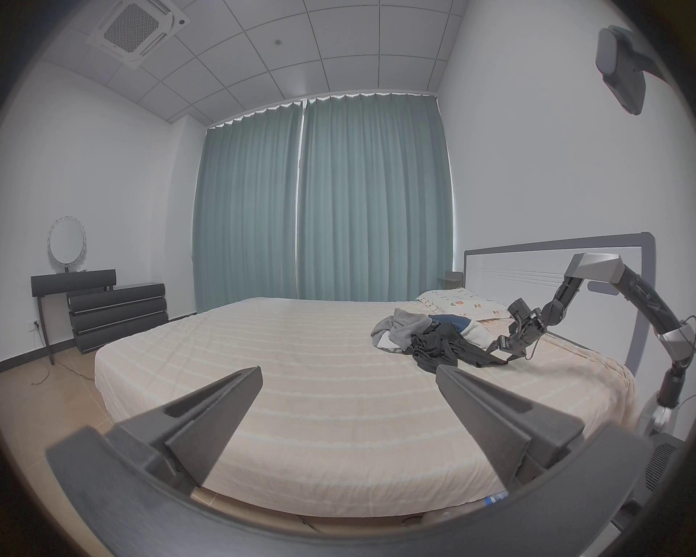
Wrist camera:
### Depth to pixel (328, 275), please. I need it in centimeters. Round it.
~200 centimeters

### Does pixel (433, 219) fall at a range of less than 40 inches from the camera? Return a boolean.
False

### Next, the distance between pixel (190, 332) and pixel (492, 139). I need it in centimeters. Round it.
~223 centimeters

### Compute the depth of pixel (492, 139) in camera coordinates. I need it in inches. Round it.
~37 inches

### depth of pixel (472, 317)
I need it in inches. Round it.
~37 inches

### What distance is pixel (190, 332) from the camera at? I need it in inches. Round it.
~29 inches

